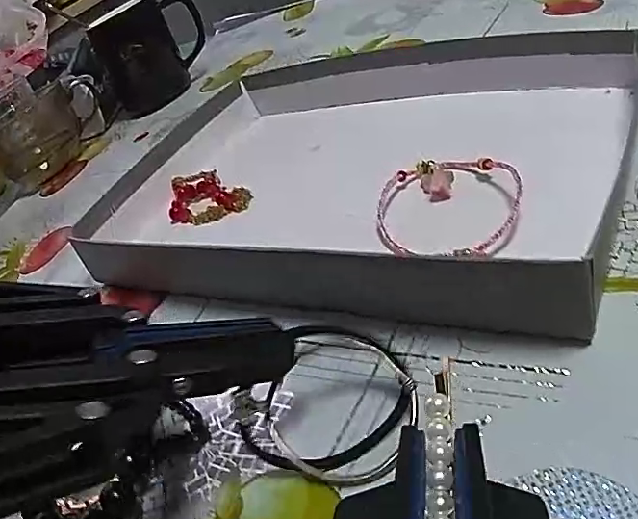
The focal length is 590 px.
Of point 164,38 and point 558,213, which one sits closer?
point 558,213

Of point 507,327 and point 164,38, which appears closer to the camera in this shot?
point 507,327

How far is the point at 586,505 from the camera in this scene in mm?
140

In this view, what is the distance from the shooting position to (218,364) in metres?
0.168

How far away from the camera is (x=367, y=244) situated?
0.270m

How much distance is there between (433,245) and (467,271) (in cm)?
6.7

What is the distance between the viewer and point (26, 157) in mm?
577

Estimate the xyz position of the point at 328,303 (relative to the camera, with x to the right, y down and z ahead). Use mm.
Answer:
(4, 18, 238)

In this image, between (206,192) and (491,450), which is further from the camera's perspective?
(206,192)

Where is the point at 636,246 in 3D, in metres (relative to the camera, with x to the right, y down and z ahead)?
(0.122, -0.007, 0.206)

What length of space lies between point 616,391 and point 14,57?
778mm

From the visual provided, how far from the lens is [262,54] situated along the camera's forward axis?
608mm

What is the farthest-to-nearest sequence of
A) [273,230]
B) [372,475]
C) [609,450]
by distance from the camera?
[273,230]
[372,475]
[609,450]

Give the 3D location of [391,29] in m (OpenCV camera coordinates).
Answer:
(0.060, -0.214, 0.520)

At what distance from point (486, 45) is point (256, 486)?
269 millimetres

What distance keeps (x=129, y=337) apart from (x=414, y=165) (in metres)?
0.188

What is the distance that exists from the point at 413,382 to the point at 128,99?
20.23 inches

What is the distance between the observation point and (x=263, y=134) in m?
0.420

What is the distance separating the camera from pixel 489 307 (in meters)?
0.191

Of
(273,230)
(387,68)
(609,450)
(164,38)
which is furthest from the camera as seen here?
(164,38)

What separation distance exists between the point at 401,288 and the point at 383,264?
0.042ft

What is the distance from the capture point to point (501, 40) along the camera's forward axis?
316 mm

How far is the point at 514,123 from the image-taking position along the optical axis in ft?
0.991
